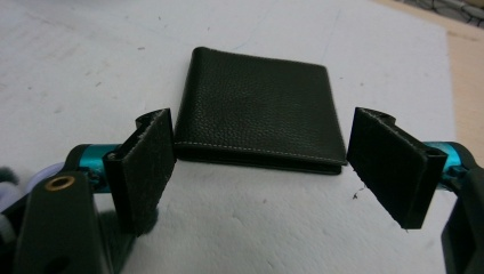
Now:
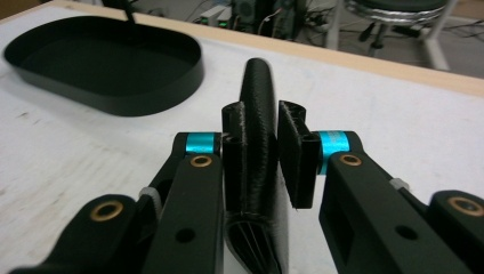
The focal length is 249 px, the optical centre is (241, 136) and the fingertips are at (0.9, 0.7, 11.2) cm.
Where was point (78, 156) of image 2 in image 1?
[8, 24]
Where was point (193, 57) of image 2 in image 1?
out of view
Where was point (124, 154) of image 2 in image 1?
[69, 29]
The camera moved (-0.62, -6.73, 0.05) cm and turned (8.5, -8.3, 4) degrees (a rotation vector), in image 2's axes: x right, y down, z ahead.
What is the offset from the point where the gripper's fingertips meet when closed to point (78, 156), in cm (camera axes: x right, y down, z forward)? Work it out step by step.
Same point in image 1: (8, 24)
Lens distortion: small
Corrected for the turn = (8, 24) rotated by (-8.5, 8.3, -4) degrees = (71, 88)
Disparity in y = 88 - 156 = -68 px
Pixels from centre = 88 - 136 = -48 px
Depth = (focal length * move down - pixels from centre * move ahead) / disparity = (249 * (-6.73) - (-48) * 0.05) / (-68) = (-1675.77 - (-2.4)) / (-68) = -1673.37 / (-68) = 24.6 cm
Right of the camera ~ -16.3 cm
Down from the camera ~ 2.0 cm
Offset = (right, down, depth) - fingertips = (-16.3, 2.0, 24.6) - (0.9, 0.7, 11.2) = (-17.2, 1.3, 13.4) cm
Between the fingers? no
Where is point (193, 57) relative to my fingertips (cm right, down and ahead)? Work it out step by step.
Same point in image 1: out of view, so can't triangulate
Depth ~ 33.8 cm
Right of the camera = (x - centre x) * depth / focal length = (193 - 241) * 33.8 / 249 = -6.5 cm
Down from the camera = (y - centre y) * depth / focal length = (57 - 136) * 33.8 / 249 = -10.7 cm
Offset = (right, down, depth) - fingertips = (-6.5, -10.7, 33.8) - (0.9, 0.7, 11.2) = (-7.4, -11.4, 22.6) cm
Between the fingers? no
